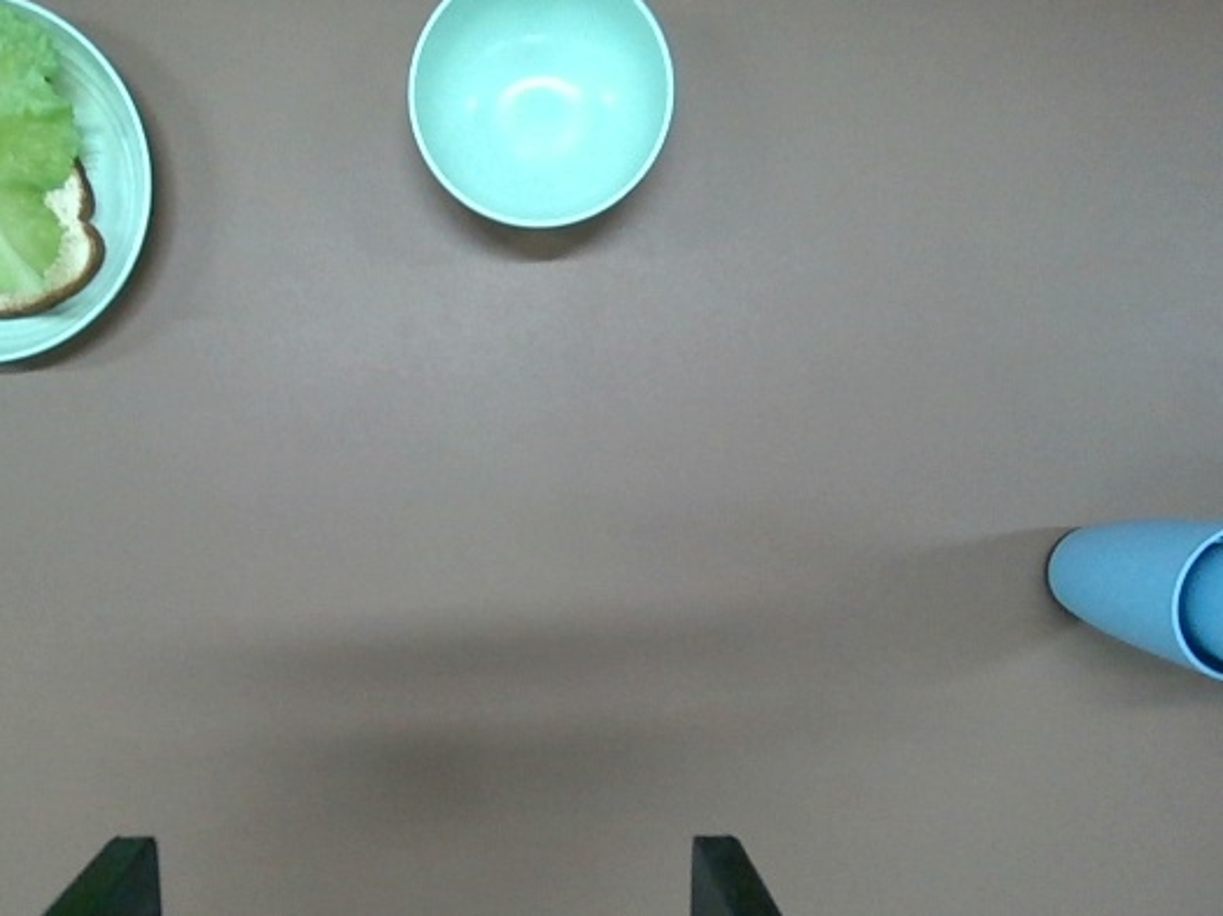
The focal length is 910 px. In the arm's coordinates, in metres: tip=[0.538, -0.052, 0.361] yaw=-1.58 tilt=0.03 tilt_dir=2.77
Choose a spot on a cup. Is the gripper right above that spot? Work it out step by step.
Cup: pixel (1142, 576)
Going straight down, the gripper lands at: (474, 549)
Offset right in the picture ≈ 0.333 m
Offset up in the picture ≈ -0.006 m
Picture right, in the arm's axes = (cos(yaw), sin(yaw)) = (cos(-1.58), sin(-1.58)) = (-0.009, -1.000)
Picture up, in the arm's axes = (-sin(yaw), cos(yaw)) = (1.000, -0.009)
Move = offset right × picture right + offset up × picture up = 0.333 × (-0.009, -1.000) + (-0.006) × (1.000, -0.009) = (-0.009, -0.333) m
Target = tip + move = (0.538, -0.052) + (-0.009, -0.333) = (0.529, -0.385) m
Distance to move = √((-0.009)² + (-0.333)²) = 0.333 m
Lined up (within 0.02 m)? 0.333 ≥ 0.02, so no
